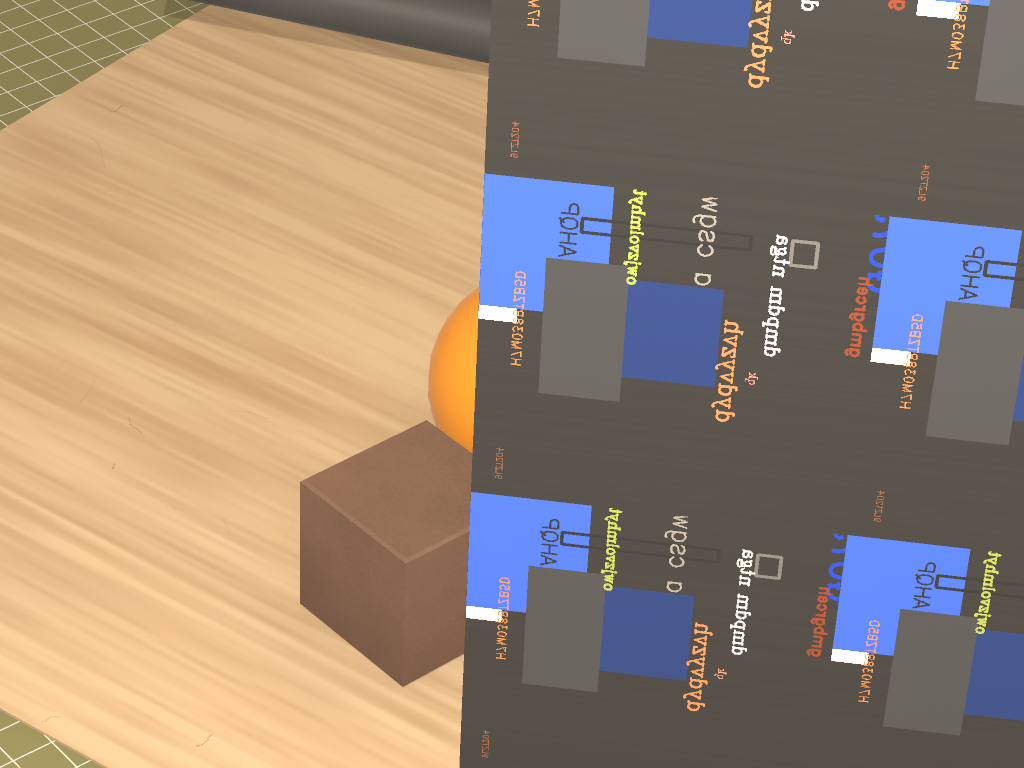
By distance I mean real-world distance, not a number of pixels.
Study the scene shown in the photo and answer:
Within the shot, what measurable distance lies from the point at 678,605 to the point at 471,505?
2.00 inches

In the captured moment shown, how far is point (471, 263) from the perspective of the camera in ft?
3.294

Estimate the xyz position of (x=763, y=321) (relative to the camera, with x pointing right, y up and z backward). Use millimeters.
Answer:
(51, 13, -648)

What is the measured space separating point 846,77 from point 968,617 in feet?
0.446

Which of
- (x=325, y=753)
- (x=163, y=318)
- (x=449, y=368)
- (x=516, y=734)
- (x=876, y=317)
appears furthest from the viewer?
(x=163, y=318)

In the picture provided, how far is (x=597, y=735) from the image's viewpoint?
720mm

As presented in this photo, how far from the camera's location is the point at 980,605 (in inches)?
26.91

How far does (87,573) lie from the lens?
874 mm

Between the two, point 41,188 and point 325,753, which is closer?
point 325,753

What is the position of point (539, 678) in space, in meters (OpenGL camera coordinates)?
(0.006, -0.066, -0.712)

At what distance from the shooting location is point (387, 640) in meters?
0.837

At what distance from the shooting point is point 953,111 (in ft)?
2.013

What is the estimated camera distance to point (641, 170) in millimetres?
631

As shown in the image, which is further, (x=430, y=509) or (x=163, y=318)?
(x=163, y=318)

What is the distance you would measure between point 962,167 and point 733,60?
50 mm

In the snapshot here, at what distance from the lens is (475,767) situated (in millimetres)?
731

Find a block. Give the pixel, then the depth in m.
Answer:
(391, 550), 0.819 m

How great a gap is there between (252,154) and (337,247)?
61mm
